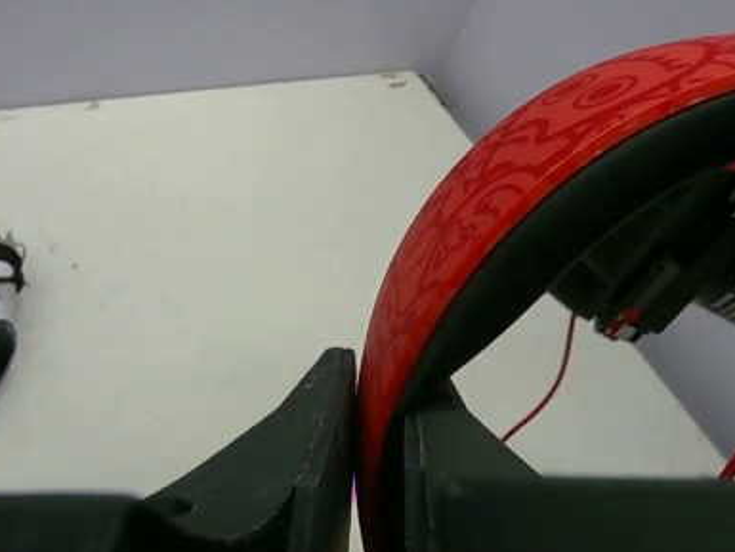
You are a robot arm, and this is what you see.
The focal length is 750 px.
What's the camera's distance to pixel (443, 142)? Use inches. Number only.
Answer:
38.1
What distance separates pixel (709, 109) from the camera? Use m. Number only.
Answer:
0.095
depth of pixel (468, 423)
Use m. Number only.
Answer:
0.101
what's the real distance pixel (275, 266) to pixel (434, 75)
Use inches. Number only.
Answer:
18.3
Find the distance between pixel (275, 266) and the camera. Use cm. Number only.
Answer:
74.6
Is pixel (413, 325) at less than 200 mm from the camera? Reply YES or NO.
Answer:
YES.
